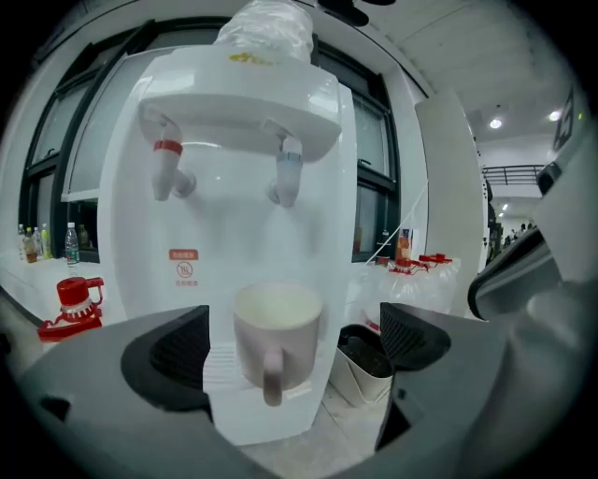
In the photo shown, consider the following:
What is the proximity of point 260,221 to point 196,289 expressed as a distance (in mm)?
104

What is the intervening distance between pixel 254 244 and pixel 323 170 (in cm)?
12.1

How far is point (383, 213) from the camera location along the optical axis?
1211mm

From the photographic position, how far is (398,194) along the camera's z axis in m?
1.073

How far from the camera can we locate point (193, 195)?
0.124 meters

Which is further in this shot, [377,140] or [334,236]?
[377,140]

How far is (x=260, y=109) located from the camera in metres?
0.111

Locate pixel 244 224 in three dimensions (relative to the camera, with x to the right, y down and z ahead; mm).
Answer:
(-59, -17, 145)

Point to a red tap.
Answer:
(166, 167)

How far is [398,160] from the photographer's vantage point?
3.420 feet

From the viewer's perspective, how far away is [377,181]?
99.7cm

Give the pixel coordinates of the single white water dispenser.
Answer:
(141, 186)

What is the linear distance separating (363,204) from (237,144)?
1.323m

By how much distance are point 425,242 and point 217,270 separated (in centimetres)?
129.9

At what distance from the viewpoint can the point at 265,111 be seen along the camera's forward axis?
11.3 centimetres

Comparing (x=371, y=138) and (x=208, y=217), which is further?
(x=371, y=138)

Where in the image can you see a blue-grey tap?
(287, 177)

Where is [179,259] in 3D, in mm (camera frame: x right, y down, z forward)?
(-127, 21, 123)

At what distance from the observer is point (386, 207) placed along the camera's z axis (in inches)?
46.57

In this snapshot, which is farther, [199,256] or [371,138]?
[371,138]
